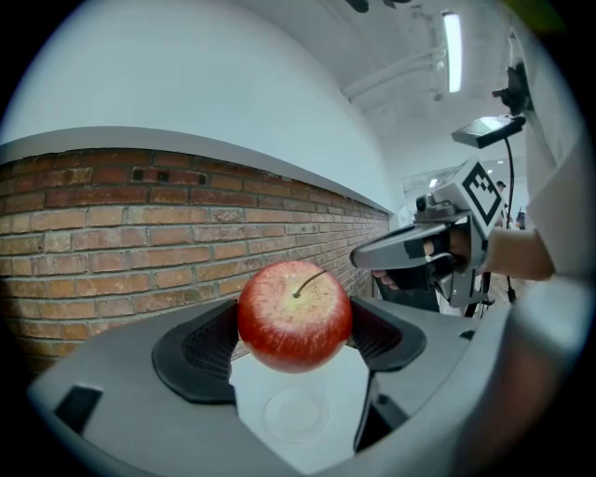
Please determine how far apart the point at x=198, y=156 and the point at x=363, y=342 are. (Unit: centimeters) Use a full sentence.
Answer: The straight-line distance between the point at x=198, y=156 and the point at x=363, y=342 is 54 cm.
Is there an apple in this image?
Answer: Yep
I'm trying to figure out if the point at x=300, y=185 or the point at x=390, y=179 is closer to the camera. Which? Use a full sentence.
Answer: Between the point at x=300, y=185 and the point at x=390, y=179, the one more in the foreground is the point at x=300, y=185.
